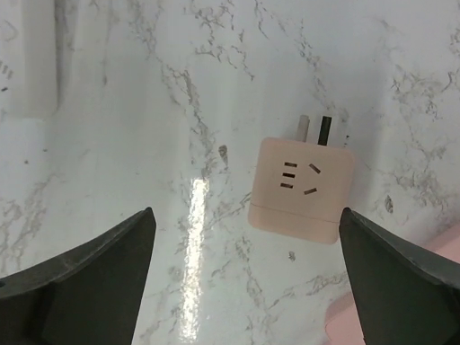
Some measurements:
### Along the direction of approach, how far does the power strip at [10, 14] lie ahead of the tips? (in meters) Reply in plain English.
It's 0.183 m.

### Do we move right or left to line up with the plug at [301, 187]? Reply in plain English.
Right, judging by the image.

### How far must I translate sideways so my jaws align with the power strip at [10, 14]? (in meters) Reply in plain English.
0.180 m left, approximately.

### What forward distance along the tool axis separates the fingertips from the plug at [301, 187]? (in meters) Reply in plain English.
0.046 m more.

